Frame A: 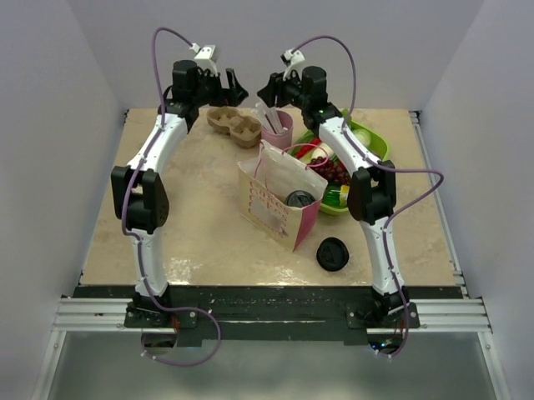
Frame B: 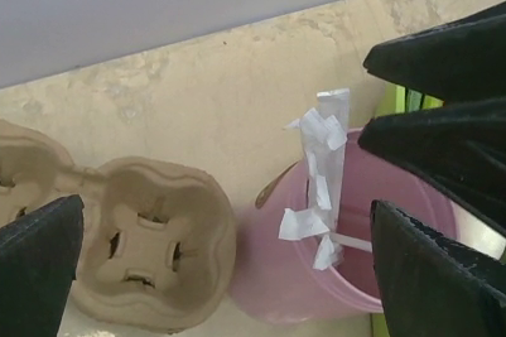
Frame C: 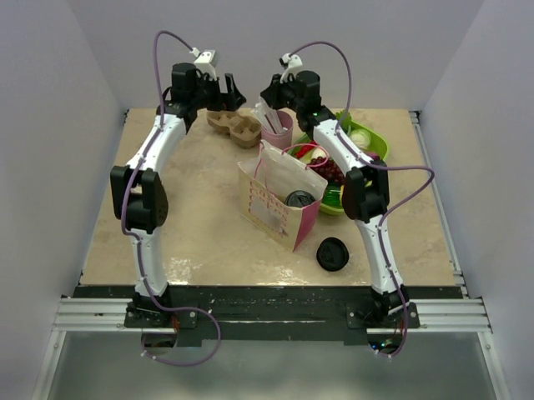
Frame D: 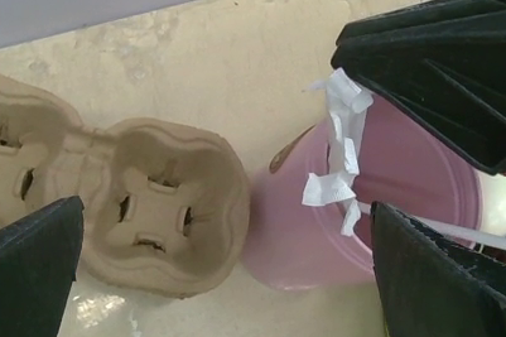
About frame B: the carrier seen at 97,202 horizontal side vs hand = left
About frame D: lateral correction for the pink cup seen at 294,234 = right
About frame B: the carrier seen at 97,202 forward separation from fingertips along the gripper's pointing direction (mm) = 95
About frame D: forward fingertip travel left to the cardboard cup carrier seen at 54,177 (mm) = 91
